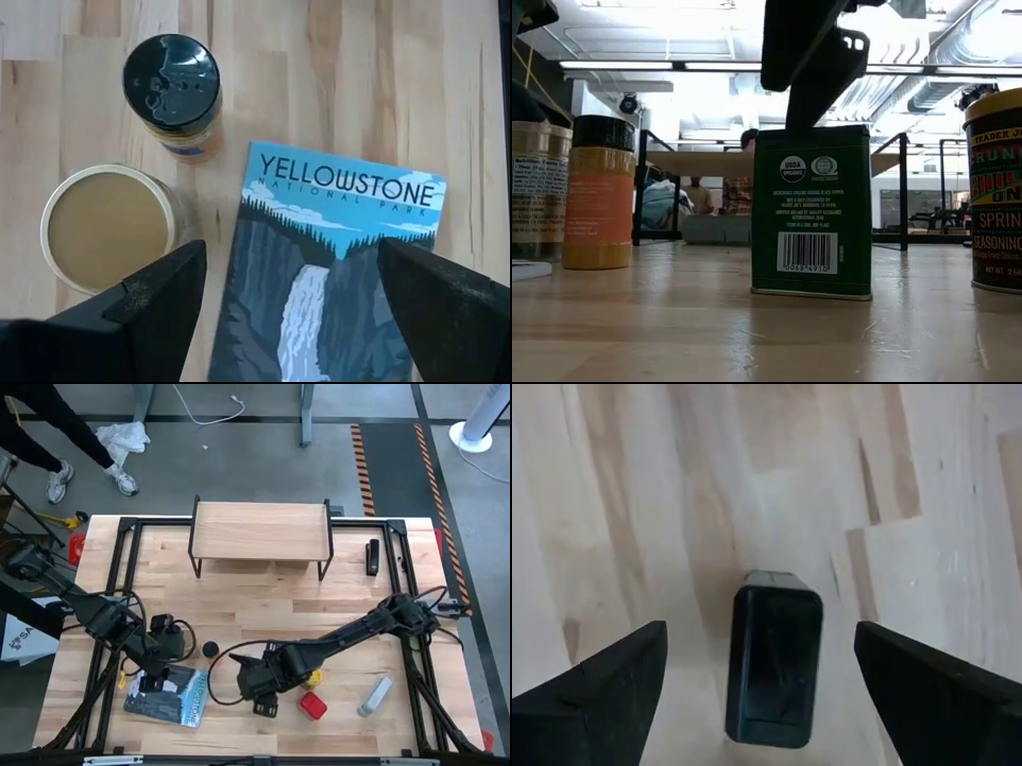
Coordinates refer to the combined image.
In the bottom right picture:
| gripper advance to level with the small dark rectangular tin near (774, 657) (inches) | 0.2 |
